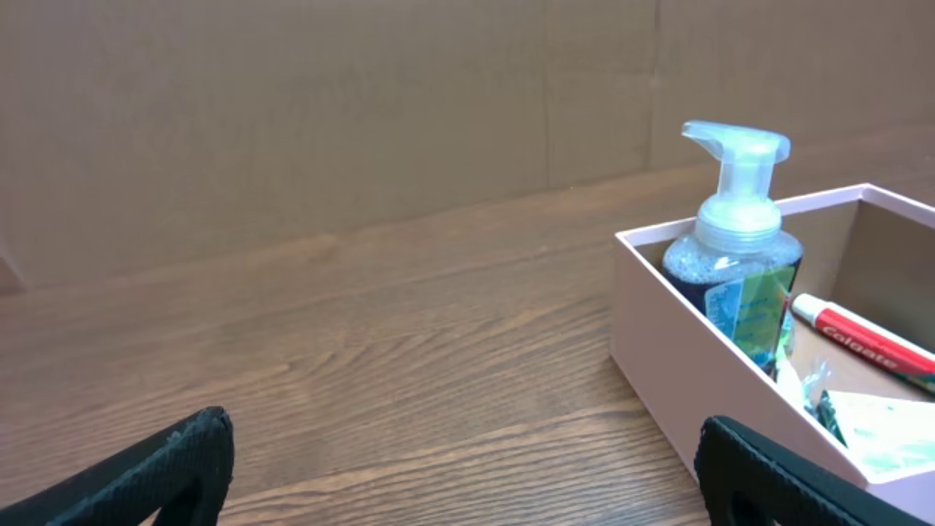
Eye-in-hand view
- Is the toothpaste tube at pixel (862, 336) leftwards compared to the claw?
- nope
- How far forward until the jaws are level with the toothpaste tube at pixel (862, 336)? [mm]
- Looks like 190 mm.
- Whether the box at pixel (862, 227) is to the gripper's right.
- yep
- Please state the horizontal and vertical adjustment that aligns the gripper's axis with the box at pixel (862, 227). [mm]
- Move the gripper 276 mm right and 49 mm down.
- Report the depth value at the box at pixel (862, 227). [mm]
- Approximately 329 mm.
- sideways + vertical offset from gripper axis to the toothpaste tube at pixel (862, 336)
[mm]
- Go 263 mm right and 109 mm down.
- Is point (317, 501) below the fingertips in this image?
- Yep.
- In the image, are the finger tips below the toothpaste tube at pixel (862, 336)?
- Yep.
